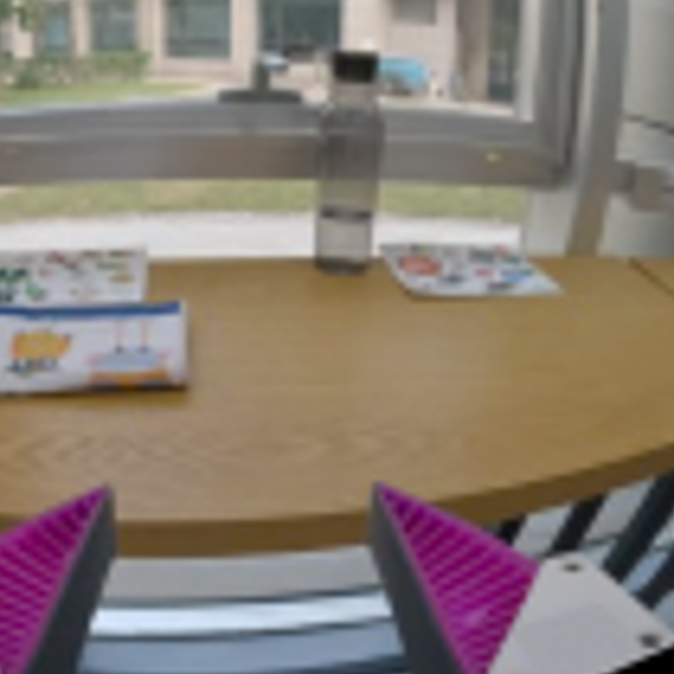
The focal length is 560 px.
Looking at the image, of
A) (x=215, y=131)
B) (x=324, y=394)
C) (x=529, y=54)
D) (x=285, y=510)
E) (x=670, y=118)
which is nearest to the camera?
(x=285, y=510)

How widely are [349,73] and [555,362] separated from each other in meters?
0.361

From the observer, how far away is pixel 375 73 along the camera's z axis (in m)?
0.553

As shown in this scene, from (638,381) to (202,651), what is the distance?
991 mm

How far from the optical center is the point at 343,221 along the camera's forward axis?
0.623m

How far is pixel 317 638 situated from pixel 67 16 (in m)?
1.238

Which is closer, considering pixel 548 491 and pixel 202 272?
pixel 548 491

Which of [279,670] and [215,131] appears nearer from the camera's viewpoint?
[215,131]

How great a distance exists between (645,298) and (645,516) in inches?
11.19

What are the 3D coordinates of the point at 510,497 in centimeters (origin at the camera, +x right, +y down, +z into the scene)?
(12.8, 11.6, 38.2)

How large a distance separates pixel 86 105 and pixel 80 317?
1.040 feet

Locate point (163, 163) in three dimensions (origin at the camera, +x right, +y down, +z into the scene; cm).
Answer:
(-21.6, -21.9, 66.3)

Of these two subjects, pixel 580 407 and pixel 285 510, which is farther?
pixel 580 407

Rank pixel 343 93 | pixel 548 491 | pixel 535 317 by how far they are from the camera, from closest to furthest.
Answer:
pixel 548 491, pixel 343 93, pixel 535 317

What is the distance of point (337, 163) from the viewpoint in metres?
0.595

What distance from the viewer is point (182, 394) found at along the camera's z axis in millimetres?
431

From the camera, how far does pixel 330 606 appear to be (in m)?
1.205

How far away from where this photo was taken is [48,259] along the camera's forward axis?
0.615 m

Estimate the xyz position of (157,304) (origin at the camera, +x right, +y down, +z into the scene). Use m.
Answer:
(-0.172, -0.030, 0.521)

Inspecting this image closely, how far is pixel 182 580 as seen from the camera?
1169 millimetres

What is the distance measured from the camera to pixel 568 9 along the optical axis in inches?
25.61

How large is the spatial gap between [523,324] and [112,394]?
1.367ft

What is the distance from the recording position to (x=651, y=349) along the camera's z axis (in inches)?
21.97
